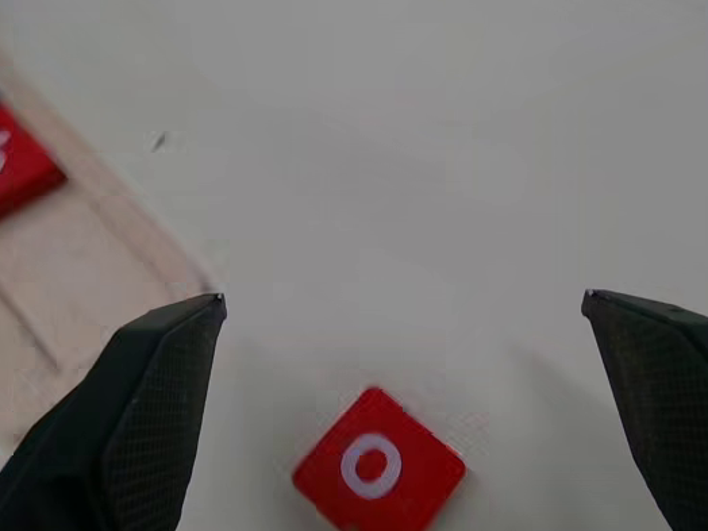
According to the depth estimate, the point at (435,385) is 13.9 cm from the camera.
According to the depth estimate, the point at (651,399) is 8.1 cm from the camera.
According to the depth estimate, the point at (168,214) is 16.1 cm from the camera.
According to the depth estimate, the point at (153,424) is 6.9 cm from the camera.
